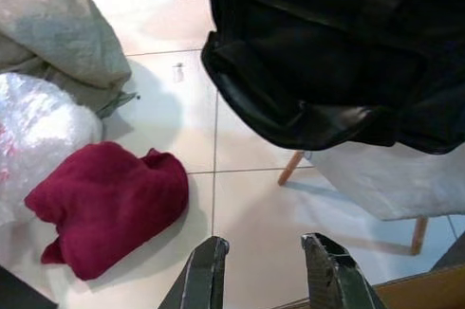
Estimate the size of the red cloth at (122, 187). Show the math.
Actual size ≈ 32.2 cm
Opposite edges: (59, 234), (169, 154)
Size in the image = √((169 - 59)² + (234 - 154)²) = 136 px
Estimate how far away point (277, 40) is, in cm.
50.1
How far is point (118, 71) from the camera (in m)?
1.03
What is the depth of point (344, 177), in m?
0.69
